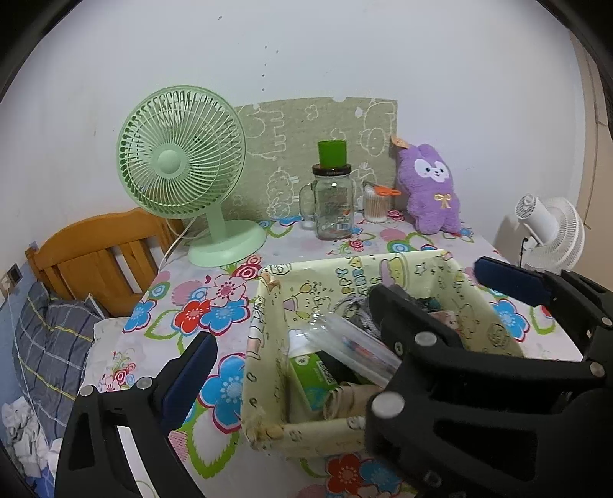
**Question:** Say which is nearer to the lens: pixel (322, 350) or pixel (189, 140).
**Answer:** Pixel (322, 350) is closer.

**Question:** What's the depth of pixel (123, 294) in this frame?
**Answer:** That's 63.9 cm.

**Question:** Would you say pixel (320, 262) is behind pixel (272, 168), depth-wise, from the camera's view? Answer yes or no.
**Answer:** no

